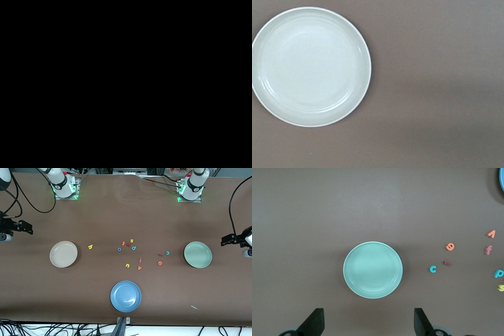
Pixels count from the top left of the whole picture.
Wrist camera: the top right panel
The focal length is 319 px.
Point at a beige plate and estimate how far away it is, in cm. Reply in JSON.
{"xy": [309, 66], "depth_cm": 53.2}
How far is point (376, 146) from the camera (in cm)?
56.6
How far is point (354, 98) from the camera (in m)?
0.53
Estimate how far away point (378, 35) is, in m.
0.52
